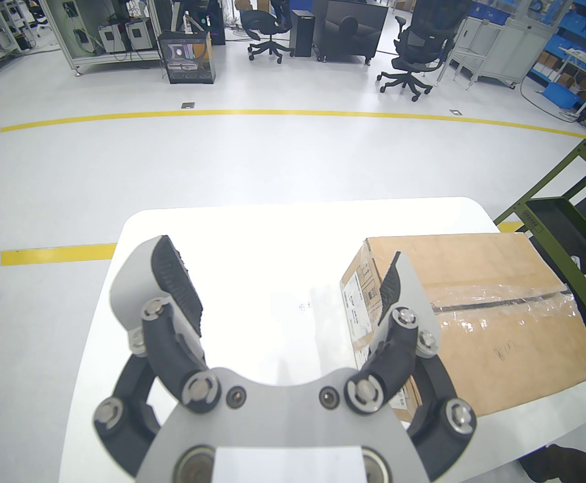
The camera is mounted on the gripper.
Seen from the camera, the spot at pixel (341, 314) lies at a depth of 438 mm.
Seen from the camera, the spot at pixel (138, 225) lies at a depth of 525 mm.
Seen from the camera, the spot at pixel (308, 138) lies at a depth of 1898 mm.
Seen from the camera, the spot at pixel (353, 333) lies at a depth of 396 mm.
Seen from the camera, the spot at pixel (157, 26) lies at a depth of 2139 mm.
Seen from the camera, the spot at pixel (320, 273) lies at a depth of 485 mm.
